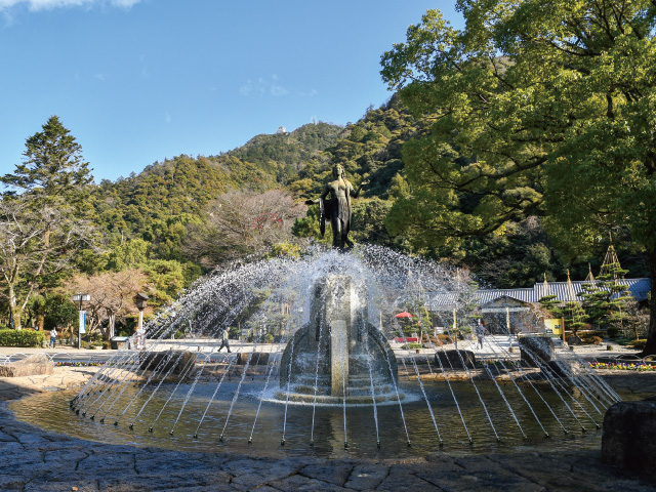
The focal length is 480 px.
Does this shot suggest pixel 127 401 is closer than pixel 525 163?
Yes

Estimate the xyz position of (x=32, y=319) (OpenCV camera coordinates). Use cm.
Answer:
(-2197, 544, 3556)

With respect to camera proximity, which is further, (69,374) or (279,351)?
(279,351)

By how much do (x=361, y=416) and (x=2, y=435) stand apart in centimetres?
405

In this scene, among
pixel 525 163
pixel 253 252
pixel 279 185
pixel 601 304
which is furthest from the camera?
pixel 279 185

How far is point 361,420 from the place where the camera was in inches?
243

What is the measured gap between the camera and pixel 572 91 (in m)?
11.4

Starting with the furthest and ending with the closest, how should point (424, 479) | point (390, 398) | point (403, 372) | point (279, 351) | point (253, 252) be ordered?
point (253, 252), point (279, 351), point (403, 372), point (390, 398), point (424, 479)

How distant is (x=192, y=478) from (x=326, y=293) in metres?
5.71

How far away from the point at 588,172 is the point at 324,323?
21.4 feet

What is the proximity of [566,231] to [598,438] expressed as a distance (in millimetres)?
8958

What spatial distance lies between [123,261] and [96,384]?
35.2 metres

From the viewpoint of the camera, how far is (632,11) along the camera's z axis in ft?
43.4

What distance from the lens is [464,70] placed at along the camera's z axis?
45.0 ft

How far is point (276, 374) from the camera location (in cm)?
1179

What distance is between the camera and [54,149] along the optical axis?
36406 millimetres

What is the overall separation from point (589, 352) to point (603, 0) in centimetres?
1283

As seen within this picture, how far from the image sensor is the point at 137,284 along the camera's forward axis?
32406 mm

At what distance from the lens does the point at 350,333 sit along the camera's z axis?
8695 mm

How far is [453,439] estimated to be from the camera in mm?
5203

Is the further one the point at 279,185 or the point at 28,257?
the point at 279,185

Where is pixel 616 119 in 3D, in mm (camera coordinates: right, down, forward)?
(6597, -2894, 10945)

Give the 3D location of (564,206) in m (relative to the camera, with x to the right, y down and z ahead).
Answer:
(5.77, -0.96, 11.70)
